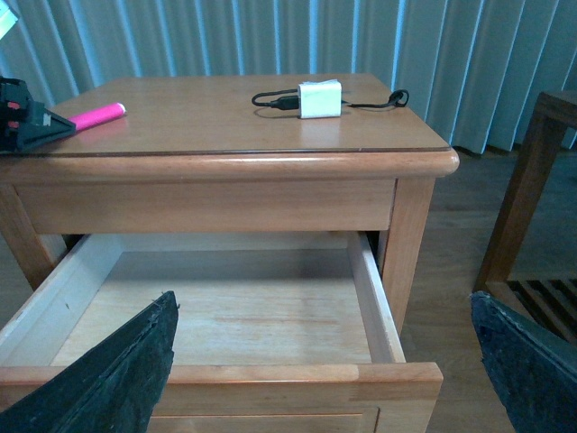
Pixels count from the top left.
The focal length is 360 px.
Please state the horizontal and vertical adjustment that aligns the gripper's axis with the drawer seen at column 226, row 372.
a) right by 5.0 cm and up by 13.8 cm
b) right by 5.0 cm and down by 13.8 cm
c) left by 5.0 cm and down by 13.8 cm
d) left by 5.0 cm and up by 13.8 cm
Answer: c
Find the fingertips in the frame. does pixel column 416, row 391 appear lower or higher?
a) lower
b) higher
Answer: a
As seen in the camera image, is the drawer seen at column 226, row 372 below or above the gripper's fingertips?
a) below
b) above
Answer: a
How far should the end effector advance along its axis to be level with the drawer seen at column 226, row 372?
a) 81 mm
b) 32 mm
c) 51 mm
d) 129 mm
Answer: a
